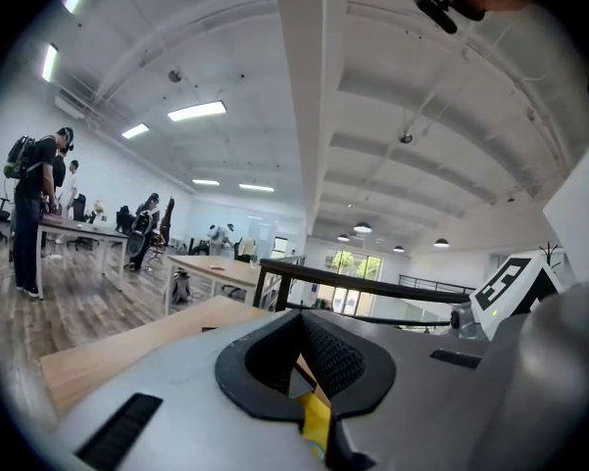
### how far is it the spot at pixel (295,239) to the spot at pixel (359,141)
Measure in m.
About 4.009 m.

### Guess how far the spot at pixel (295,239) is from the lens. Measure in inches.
It's 230.5 in away.

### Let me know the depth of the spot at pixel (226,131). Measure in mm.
Somewhere near 3178 mm.

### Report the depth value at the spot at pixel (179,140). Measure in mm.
Roughly 3502 mm from the viewpoint.

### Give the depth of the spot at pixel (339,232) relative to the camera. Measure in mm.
Its depth is about 6368 mm.

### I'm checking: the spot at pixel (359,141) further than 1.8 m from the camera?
Yes

